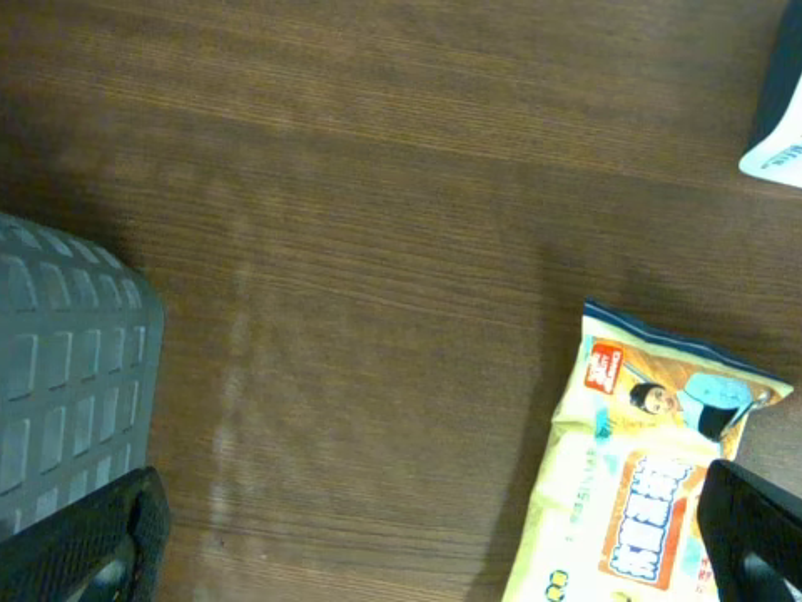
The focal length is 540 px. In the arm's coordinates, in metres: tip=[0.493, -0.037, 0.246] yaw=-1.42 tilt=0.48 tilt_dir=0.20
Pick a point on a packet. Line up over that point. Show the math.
Packet: pixel (660, 398)
Spot straight below the gripper: (448, 364)
Error right in the picture ~ 0.122 m
Error up in the picture ~ -0.016 m
Picture right, in the arm's axes = (cos(yaw), sin(yaw)) = (cos(-1.42), sin(-1.42)) = (0.150, -0.989)
Picture up, in the arm's axes = (-sin(yaw), cos(yaw)) = (0.989, 0.150)
Move = error right * picture right + error up * picture up = 0.122 * (0.150, -0.989) + (-0.016) * (0.989, 0.150) = (0.002, -0.123) m
Target = tip + move = (0.493, -0.037) + (0.002, -0.123) = (0.495, -0.160) m
Distance to move = sqrt(0.002**2 + (-0.123)**2) = 0.123 m
Already lined up (within 0.02 m)? 0.123 >= 0.02, so no
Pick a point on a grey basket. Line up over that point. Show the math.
Grey basket: pixel (32, 320)
Spot straight below the gripper: (448, 364)
Error right in the picture ~ -0.160 m
Error up in the picture ~ 0.028 m
Picture right, in the arm's axes = (cos(yaw), sin(yaw)) = (cos(-1.42), sin(-1.42)) = (0.150, -0.989)
Picture up, in the arm's axes = (-sin(yaw), cos(yaw)) = (0.989, 0.150)
Move = error right * picture right + error up * picture up = -0.160 * (0.150, -0.989) + 0.028 * (0.989, 0.150) = (0.004, 0.162) m
Target = tip + move = (0.493, -0.037) + (0.004, 0.162) = (0.497, 0.125) m
Distance to move = sqrt(0.004**2 + 0.162**2) = 0.162 m
Already lined up (within 0.02 m)? 0.162 >= 0.02, so no
